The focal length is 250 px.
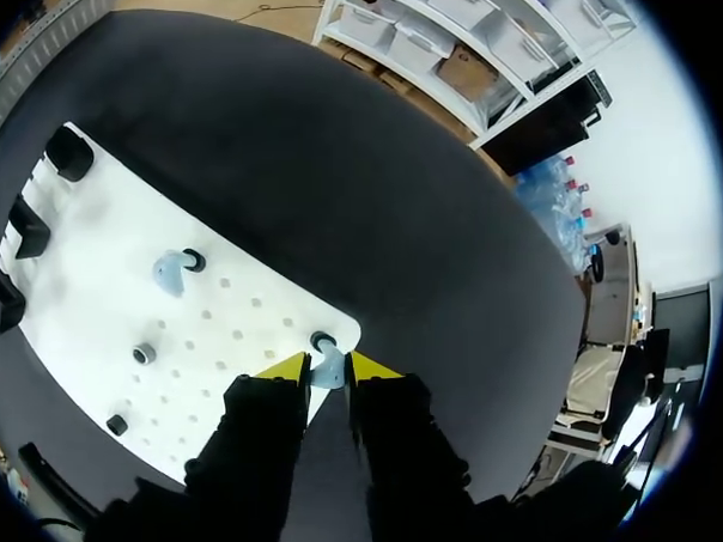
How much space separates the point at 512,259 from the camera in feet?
0.717

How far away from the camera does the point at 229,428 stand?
2.28 inches

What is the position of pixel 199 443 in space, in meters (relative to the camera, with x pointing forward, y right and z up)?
(0.099, -0.091, -0.103)

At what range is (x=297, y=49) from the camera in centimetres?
15.8

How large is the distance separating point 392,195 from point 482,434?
0.768 feet

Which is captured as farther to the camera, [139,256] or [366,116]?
[366,116]

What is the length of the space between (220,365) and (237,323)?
0.026 m

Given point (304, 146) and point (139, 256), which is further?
point (304, 146)

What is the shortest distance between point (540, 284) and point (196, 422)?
334 mm

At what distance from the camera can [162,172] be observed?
0.113 m

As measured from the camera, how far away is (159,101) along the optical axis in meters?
0.111

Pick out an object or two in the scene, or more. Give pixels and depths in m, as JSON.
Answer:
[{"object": "earbud", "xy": [327, 370], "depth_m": 0.098}]

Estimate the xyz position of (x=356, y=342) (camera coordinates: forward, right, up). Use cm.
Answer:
(14.2, -0.3, -4.1)

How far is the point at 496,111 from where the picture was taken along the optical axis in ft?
4.310

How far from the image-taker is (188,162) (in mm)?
121

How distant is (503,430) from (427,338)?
16.6cm

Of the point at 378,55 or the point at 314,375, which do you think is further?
the point at 378,55

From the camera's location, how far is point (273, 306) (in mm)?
127
